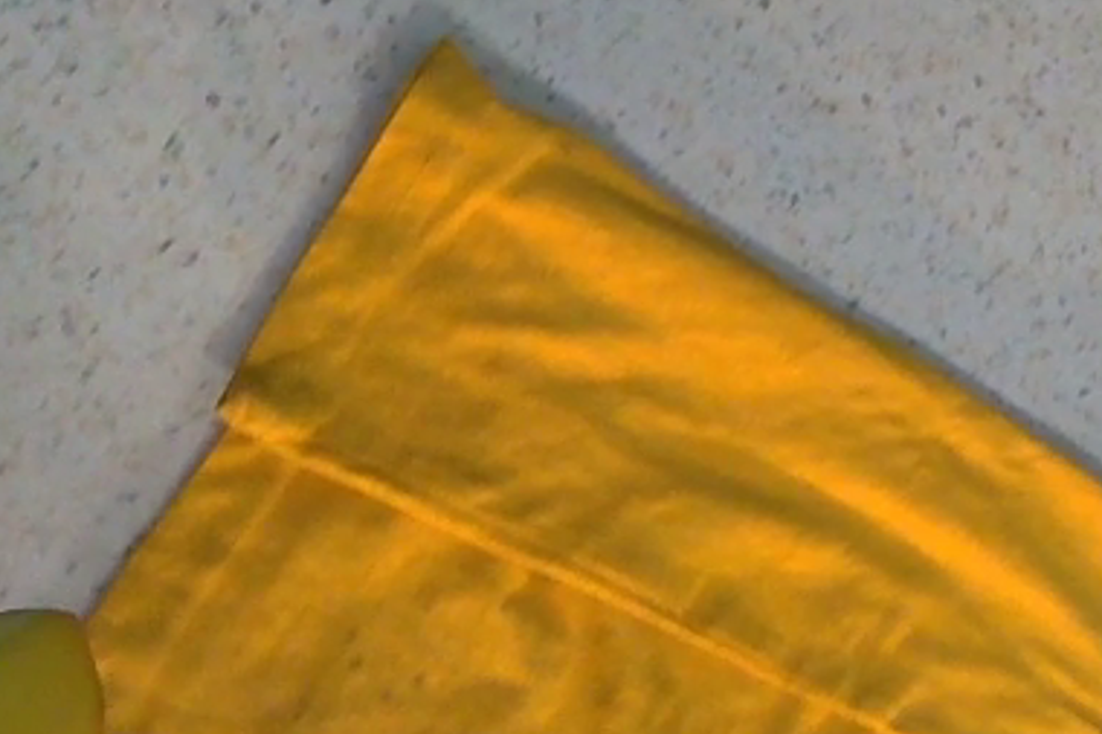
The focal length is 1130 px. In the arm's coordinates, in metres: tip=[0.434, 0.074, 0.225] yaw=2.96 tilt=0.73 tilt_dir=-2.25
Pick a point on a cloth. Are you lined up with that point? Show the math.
Cloth: pixel (593, 607)
Spot straight below the gripper: (333, 518)
Gap right in the image ≈ 0.070 m
Gap up in the image ≈ -0.025 m
Image right, in the arm's axes = (cos(yaw), sin(yaw)) = (cos(2.96), sin(2.96)) = (-0.984, 0.181)
Image up, in the arm's axes = (-sin(yaw), cos(yaw)) = (-0.181, -0.984)
Move = gap right · image right + gap up · image up = 0.070 · (-0.984, 0.181) + (-0.025) · (-0.181, -0.984) = (-0.064, 0.037) m
Target = tip + move = (0.434, 0.074) + (-0.064, 0.037) = (0.370, 0.111) m
Distance to move = √((-0.064)² + 0.037²) = 0.074 m
Lined up (within 0.02 m)? 0.074 ≥ 0.02, so no
